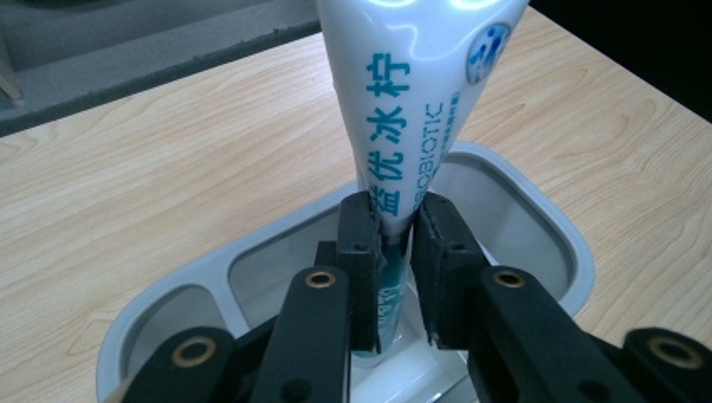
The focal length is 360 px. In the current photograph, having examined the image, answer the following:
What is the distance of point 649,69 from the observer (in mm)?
911

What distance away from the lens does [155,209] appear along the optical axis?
0.25 meters

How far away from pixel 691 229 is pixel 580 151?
92mm

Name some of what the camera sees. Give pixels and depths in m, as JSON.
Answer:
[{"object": "white holder cup", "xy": [538, 219], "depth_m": 0.135}]

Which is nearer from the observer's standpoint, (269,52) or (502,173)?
(502,173)

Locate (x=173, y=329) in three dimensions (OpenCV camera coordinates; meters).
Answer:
(-0.060, 0.043, 0.119)

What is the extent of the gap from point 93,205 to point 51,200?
2.9 centimetres

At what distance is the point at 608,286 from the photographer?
0.24 m

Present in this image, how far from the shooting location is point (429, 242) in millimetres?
83

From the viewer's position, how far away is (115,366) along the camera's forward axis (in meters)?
0.10

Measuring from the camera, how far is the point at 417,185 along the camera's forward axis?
0.268 ft

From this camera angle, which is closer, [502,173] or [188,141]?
[502,173]

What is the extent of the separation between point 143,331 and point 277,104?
0.23 m

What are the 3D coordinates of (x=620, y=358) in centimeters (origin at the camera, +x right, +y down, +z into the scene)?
(4.3, 2.6, 5.8)

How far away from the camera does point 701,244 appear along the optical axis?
0.26 metres

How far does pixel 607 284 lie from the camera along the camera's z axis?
0.24 metres

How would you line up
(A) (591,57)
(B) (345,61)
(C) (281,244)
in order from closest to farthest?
1. (B) (345,61)
2. (C) (281,244)
3. (A) (591,57)

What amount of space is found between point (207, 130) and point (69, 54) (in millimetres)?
1298
